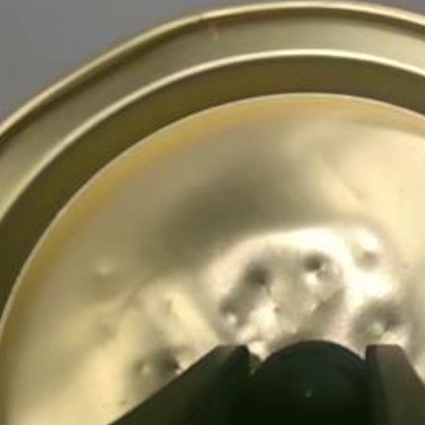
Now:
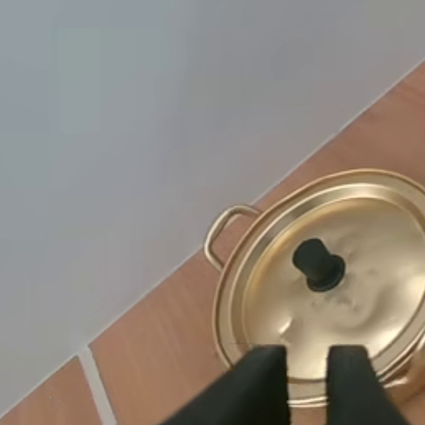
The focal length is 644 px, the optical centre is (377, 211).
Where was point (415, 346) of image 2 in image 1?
out of view
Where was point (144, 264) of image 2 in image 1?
hidden
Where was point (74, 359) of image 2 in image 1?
out of view
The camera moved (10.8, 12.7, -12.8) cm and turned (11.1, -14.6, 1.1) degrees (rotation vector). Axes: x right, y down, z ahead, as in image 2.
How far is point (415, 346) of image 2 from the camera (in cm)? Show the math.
In image 1: out of view, so can't triangulate
Depth ≈ 40.4 cm
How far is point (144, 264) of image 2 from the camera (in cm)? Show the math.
In image 1: hidden, so can't triangulate
Depth ≈ 65.9 cm
